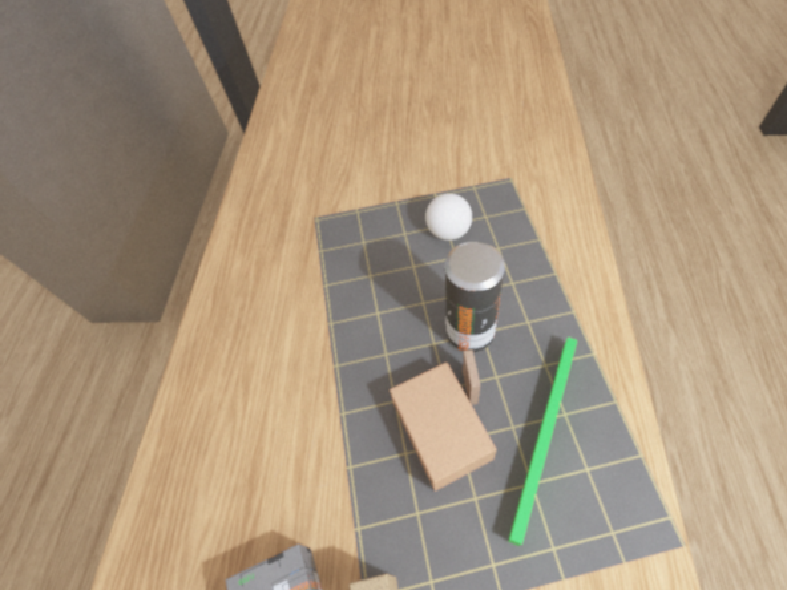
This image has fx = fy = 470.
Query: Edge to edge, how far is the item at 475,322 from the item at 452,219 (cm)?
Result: 10 centimeters
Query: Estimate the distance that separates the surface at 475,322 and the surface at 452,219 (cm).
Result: 16 centimeters
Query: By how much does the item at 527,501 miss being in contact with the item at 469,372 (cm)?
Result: 7 centimeters
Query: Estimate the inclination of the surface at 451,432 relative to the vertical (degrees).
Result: 90°
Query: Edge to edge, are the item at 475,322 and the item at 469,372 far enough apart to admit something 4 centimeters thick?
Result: no
